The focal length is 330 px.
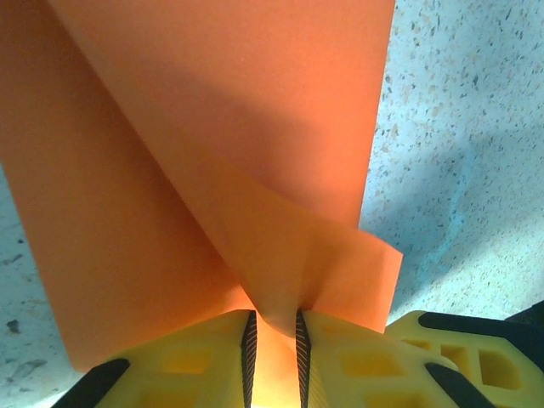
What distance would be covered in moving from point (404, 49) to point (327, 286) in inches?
3.16

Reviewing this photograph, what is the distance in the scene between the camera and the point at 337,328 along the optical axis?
0.076 metres

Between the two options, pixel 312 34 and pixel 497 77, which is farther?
pixel 497 77

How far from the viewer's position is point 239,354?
6.8 centimetres

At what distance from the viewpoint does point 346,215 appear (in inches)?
4.61

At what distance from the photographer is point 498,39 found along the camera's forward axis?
135mm

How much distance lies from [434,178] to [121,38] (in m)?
0.132

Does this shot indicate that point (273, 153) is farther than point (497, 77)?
No

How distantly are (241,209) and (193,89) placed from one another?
0.032 m

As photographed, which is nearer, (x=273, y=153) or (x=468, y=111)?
(x=273, y=153)

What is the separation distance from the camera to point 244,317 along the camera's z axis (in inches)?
3.24

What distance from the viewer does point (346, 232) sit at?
0.111m

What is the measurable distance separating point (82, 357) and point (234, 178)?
0.058m

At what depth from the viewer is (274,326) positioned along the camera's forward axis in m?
0.106

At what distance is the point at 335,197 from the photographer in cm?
11.0

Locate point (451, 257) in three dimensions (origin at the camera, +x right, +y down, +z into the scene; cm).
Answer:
(10.2, 3.1, 18.7)

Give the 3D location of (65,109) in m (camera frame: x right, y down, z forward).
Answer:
(-0.038, -0.017, 0.061)

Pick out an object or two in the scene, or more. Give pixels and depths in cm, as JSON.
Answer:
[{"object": "paper", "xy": [212, 127], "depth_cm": 7.8}]
